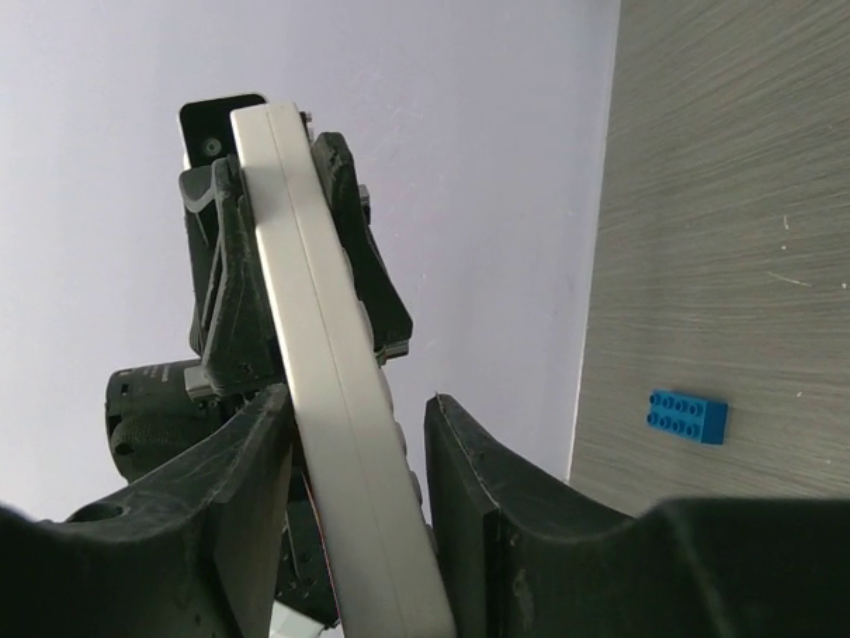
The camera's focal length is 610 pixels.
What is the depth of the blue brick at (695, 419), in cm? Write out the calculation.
Physical size ≈ 5.9 cm
Endpoints: (650, 410), (726, 425)
Size in pixels = √((726 - 650)² + (425 - 410)²) = 77 px
Depth = focal length · physical size / size in pixels = 610 · 5.9 / 77 = 46.7 cm
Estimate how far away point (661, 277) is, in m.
0.540
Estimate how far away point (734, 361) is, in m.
0.445
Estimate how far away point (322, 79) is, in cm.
68.0
